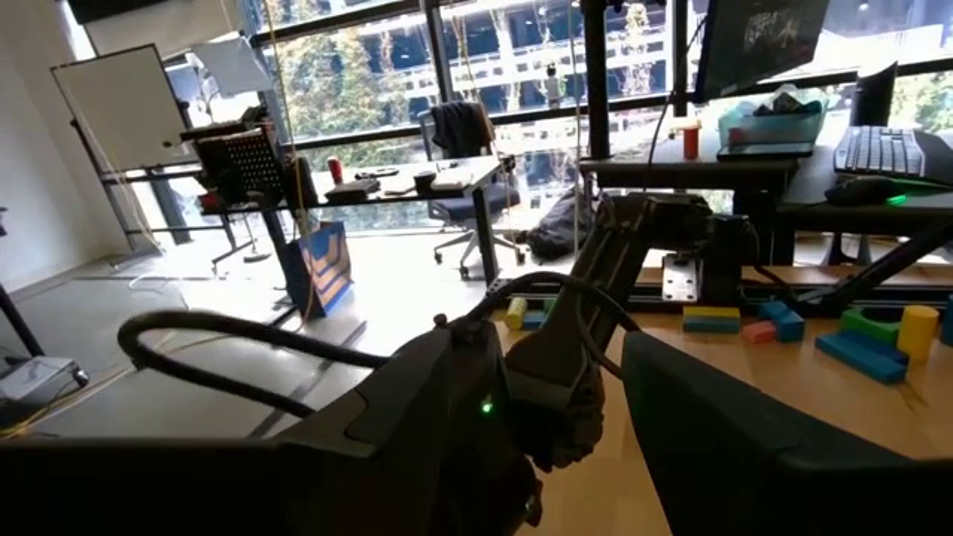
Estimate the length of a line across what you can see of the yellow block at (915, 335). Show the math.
True span ≈ 6.3 cm
Edges: (910, 357), (923, 305)
Apparent span = √((923 − 910)² + (357 − 305)²) = 54 px
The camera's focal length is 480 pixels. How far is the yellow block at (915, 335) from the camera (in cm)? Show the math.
Depth = focal length × true span / apparent span = 480 × 6.3 / 54 = 56.0 cm
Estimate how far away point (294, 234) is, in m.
3.017
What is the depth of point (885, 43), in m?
2.698
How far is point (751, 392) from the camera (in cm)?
7.4
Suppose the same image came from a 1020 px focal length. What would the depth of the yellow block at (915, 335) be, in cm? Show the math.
Depth = focal length × true span / apparent span = 1020 × 6.3 / 54 = 119.0 cm
